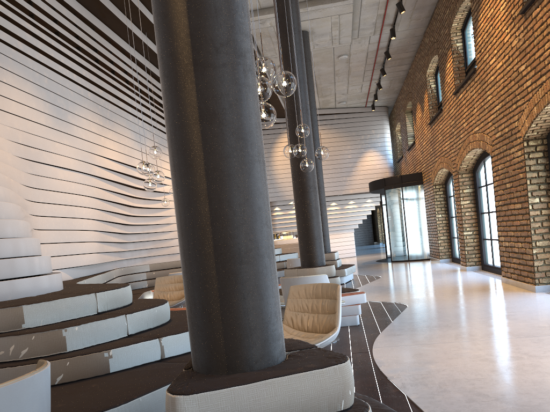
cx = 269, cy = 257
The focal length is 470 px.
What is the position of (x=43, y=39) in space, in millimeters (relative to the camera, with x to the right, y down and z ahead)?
(-3202, -3077, 6701)

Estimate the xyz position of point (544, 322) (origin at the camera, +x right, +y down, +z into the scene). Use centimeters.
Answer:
(290, 69, 499)

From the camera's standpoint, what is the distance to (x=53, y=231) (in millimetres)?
6442

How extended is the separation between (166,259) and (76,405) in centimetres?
872

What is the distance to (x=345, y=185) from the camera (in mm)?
19498

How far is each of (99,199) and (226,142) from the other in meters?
6.84

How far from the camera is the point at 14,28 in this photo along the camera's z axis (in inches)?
239

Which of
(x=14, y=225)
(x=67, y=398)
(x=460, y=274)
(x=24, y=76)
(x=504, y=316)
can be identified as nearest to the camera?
(x=67, y=398)

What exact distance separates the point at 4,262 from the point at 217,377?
3.13 m

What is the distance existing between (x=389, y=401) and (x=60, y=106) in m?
6.22

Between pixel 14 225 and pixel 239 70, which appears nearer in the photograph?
pixel 239 70

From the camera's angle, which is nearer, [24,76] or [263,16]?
[24,76]

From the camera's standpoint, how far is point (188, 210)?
1.74 meters

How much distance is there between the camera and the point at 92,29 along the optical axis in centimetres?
831

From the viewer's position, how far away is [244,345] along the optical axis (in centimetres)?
172

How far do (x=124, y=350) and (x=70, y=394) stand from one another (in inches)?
20.0

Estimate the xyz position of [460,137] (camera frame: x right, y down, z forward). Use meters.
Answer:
(4.06, -2.56, 10.08)

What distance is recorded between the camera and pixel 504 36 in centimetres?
709

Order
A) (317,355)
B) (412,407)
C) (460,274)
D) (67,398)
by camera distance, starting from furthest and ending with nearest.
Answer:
1. (460,274)
2. (412,407)
3. (67,398)
4. (317,355)

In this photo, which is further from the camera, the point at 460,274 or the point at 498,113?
the point at 460,274

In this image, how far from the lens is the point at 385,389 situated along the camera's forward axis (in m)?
3.47

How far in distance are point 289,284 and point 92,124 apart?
4847 mm

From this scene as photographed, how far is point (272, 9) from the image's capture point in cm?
1018
